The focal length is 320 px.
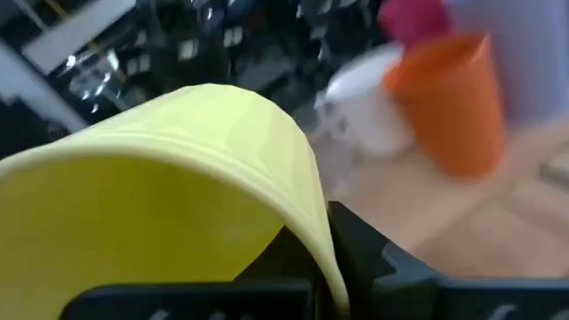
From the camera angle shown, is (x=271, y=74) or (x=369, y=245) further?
(x=271, y=74)

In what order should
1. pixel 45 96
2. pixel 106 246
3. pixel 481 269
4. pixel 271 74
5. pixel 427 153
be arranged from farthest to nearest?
pixel 45 96
pixel 271 74
pixel 481 269
pixel 427 153
pixel 106 246

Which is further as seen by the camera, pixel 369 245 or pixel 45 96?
pixel 45 96

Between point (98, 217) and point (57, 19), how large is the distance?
4084 millimetres

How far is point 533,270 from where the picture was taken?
0.314 metres

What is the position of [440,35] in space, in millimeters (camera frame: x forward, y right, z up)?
(305, 152, 121)

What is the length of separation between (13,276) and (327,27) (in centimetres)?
374.1

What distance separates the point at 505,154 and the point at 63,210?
30.2cm

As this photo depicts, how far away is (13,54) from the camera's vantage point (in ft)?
10.405

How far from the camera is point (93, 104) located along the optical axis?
345.3cm

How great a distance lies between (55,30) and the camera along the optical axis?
325.9cm

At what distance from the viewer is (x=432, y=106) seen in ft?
0.731

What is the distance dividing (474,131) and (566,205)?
8.76 inches

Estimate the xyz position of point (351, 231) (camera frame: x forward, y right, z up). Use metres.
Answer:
(0.081, 0.017, -0.018)

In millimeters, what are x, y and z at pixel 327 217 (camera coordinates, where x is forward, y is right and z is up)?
(92, 12, -17)

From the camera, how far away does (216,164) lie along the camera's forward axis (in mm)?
64

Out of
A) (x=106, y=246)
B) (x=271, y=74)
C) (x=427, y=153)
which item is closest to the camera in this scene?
(x=106, y=246)

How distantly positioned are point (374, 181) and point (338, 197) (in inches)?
1.68

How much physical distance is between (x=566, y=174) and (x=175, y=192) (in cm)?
45.3

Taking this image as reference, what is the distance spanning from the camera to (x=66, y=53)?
3346mm

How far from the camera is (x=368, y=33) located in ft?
11.851

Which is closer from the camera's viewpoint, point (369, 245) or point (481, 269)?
point (369, 245)

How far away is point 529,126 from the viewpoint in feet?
0.883
